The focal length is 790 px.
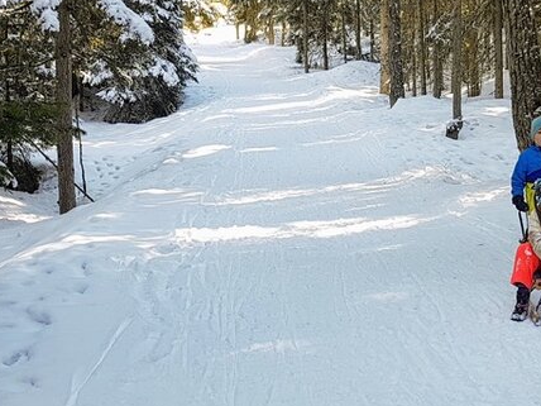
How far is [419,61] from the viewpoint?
145 ft

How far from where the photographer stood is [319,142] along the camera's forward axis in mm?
22480

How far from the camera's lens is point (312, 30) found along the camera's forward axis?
51.3m

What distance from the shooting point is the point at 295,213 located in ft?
45.1

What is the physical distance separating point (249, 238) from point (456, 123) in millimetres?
11026

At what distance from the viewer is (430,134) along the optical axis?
21702 mm

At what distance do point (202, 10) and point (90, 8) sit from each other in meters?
10.2

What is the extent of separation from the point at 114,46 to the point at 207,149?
4.03m

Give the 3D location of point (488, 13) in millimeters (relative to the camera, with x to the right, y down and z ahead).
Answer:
(6959, -6034, 24695)

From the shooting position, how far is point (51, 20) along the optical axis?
14.7m

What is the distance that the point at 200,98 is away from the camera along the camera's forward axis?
38216 millimetres

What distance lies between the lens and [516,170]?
27.5 ft

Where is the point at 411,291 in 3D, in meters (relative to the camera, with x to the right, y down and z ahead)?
(1.60, 0.99, 8.72)

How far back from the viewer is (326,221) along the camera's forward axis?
1291cm

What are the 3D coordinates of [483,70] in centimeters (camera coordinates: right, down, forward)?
(1013, -631, 3671)

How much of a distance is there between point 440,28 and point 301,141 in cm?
948
